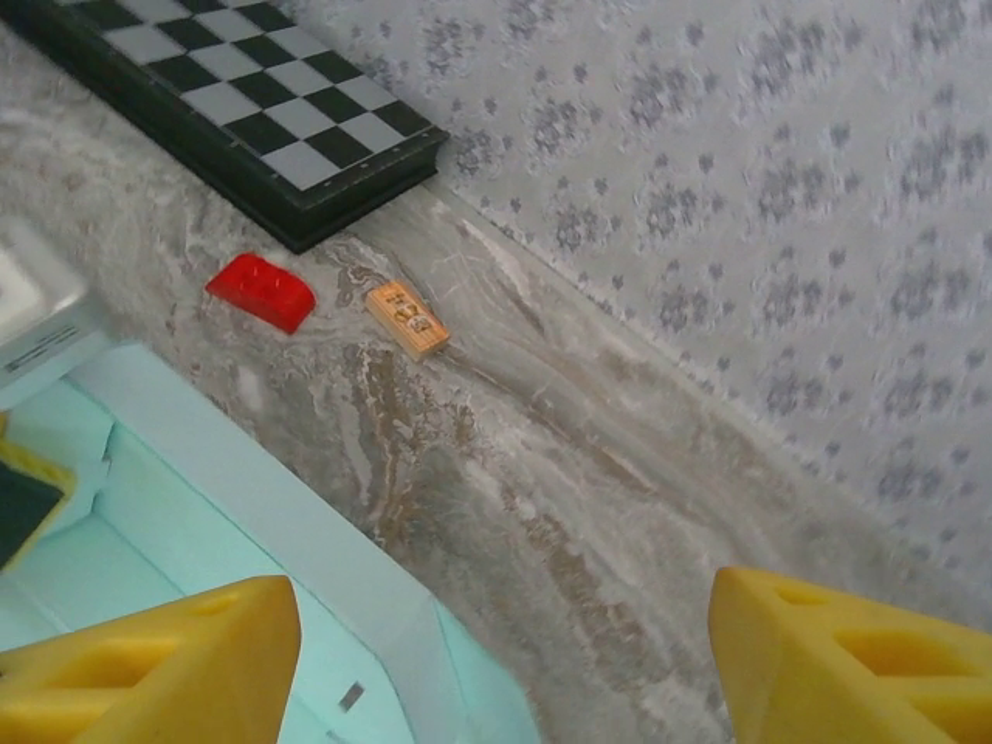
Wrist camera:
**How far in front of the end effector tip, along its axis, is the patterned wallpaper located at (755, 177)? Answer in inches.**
14.9 in.

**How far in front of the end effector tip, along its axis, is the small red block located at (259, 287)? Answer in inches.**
12.2 in.

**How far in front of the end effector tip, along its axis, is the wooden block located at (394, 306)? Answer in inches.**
13.4 in.

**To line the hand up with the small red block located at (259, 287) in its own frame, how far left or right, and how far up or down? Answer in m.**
Left 0.155 m / down 0.046 m.

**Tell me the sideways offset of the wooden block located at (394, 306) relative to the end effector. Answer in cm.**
Left 7.3 cm.

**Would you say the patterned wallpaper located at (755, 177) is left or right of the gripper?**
Right.

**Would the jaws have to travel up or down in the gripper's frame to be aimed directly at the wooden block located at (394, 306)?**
Down.

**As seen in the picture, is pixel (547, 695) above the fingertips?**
No.

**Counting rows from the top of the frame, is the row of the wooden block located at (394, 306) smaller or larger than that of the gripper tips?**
Smaller.

